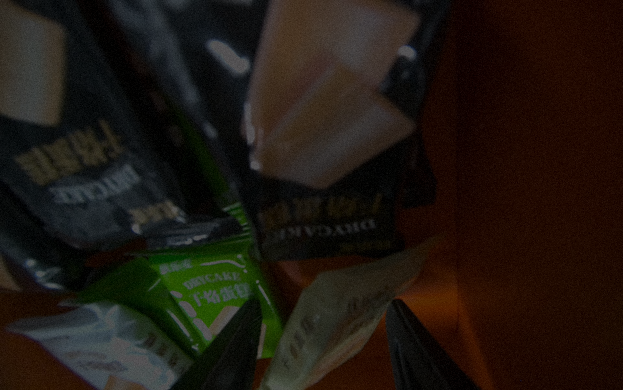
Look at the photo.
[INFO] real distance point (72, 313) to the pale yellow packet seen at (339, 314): 100 mm
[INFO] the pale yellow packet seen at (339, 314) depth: 67 mm
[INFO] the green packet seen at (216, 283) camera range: 89 mm
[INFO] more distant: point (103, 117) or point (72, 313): point (72, 313)
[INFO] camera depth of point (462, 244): 88 mm
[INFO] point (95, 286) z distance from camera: 81 mm
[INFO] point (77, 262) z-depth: 75 mm
